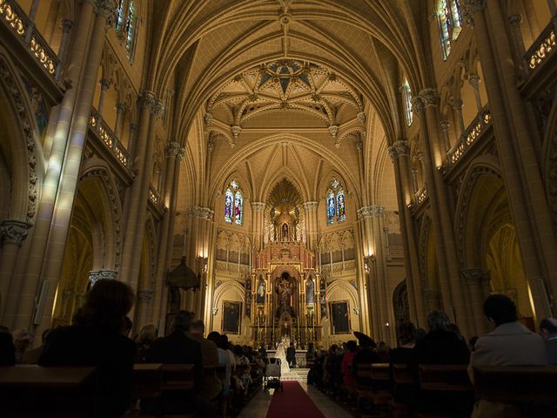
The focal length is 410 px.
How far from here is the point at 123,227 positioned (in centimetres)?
1391

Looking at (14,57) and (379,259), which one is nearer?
(14,57)

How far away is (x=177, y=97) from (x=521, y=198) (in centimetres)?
1658

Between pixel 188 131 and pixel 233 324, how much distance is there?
49.1 feet

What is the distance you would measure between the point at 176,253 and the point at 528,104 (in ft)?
72.2

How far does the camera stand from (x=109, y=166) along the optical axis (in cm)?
1287

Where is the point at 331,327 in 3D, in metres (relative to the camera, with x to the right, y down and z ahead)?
(3.73, 8.41, 29.25)

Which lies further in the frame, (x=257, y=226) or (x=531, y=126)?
(x=257, y=226)

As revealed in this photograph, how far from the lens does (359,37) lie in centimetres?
2172

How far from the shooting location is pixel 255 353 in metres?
16.6

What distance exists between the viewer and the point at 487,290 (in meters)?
13.1

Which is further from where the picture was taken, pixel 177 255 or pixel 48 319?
pixel 177 255

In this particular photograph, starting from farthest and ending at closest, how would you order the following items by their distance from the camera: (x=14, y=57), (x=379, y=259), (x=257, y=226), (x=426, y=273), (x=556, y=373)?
(x=257, y=226), (x=379, y=259), (x=426, y=273), (x=14, y=57), (x=556, y=373)

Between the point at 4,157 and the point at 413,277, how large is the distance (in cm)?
1493

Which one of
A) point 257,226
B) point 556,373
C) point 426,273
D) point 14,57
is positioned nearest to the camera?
point 556,373

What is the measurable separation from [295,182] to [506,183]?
989 inches

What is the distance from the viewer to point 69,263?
21.2 metres

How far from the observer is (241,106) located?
29.2 m

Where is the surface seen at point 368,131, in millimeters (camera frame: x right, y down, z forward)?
(5992, -5123, 27469)

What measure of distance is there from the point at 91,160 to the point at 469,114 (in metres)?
13.6

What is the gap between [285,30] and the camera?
22172mm

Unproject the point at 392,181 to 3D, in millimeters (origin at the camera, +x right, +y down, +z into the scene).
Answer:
(7684, -1855, 27938)

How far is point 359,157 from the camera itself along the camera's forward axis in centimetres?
2966
